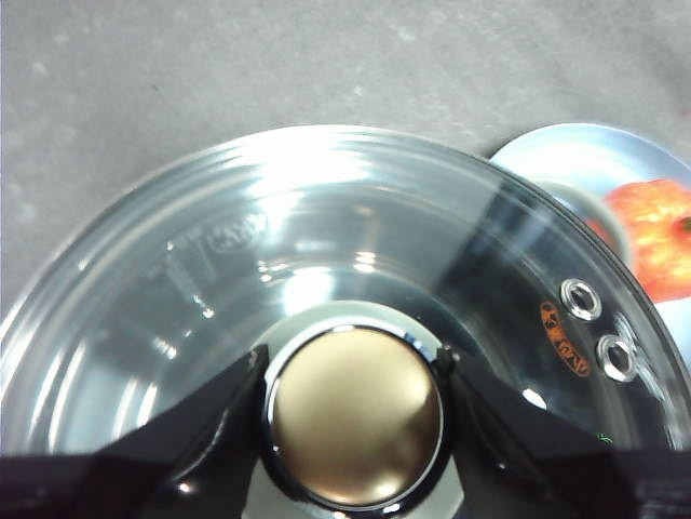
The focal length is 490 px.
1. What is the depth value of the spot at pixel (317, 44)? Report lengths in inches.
approx. 15.9in
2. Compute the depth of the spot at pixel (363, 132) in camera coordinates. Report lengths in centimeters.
approx. 20.9cm
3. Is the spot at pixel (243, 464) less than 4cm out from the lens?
no
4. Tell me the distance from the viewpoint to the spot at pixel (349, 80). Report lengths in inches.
approx. 15.4in
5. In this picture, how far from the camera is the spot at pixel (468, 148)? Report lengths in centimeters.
approx. 37.4cm
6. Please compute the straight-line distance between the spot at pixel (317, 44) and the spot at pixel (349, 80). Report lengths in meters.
approx. 0.044m
